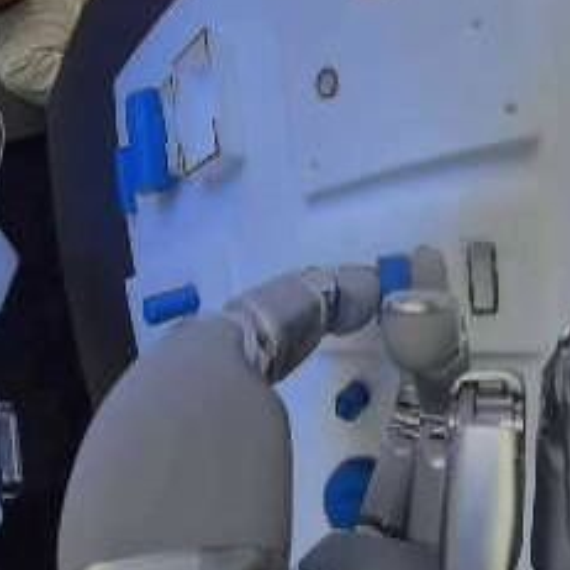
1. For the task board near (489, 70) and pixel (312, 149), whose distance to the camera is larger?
pixel (312, 149)
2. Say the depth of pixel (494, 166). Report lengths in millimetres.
114 millimetres
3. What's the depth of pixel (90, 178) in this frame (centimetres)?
37.2 centimetres
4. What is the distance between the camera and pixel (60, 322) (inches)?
19.3 inches
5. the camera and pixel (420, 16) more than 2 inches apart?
yes
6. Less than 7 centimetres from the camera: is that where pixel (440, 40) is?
no
